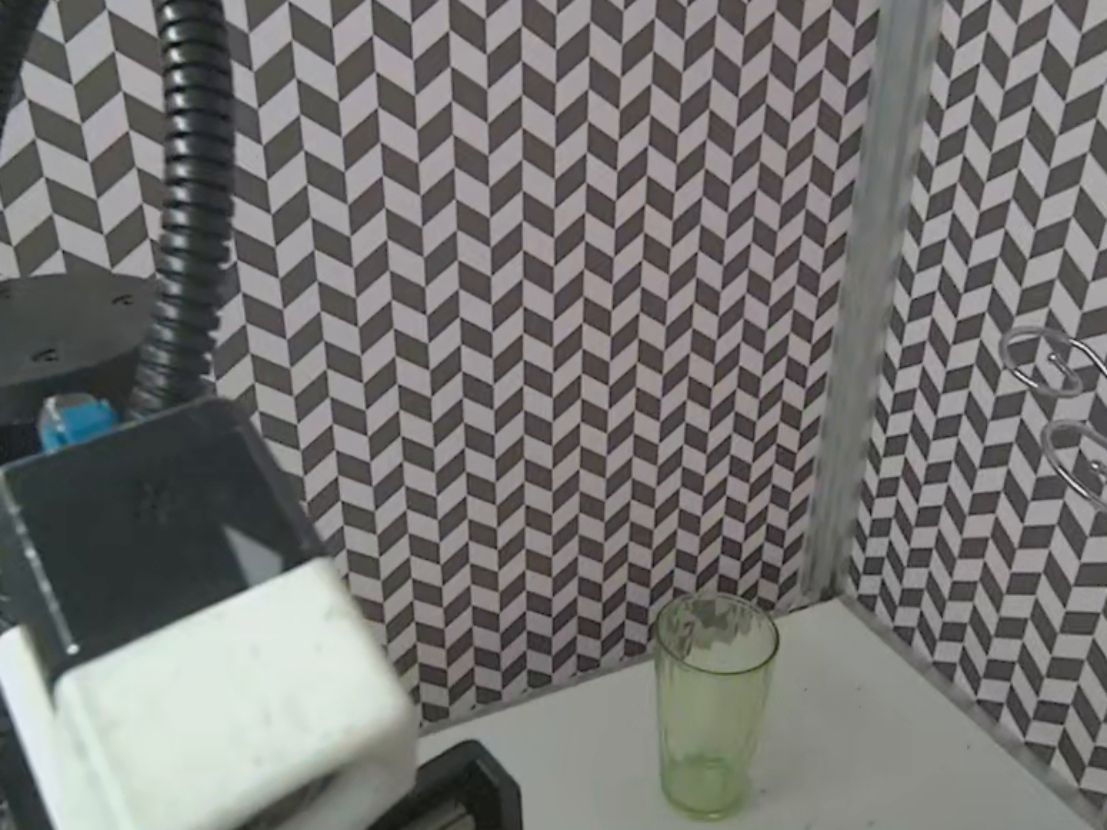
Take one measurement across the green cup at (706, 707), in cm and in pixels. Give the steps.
Actual size ≈ 7.0 cm
Endpoints: (657, 707), (764, 707)
Size in pixels = 764 - 657 = 107 px
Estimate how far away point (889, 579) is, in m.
0.818
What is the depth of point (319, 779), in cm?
9.2
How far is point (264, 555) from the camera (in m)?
0.099
